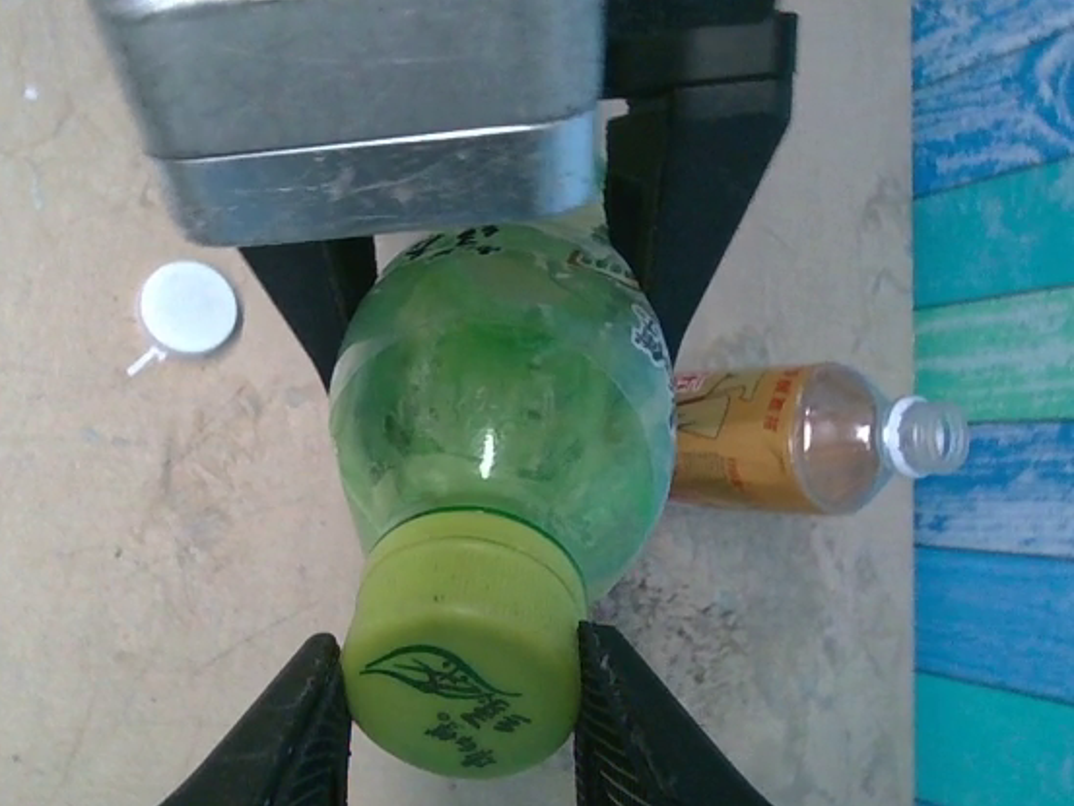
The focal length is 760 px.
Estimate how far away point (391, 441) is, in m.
0.111
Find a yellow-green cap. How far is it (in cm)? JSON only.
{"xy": [459, 661], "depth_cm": 8.5}
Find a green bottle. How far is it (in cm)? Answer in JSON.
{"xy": [502, 385], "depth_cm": 10.7}
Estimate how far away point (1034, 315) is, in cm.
54.4
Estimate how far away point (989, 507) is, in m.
0.554
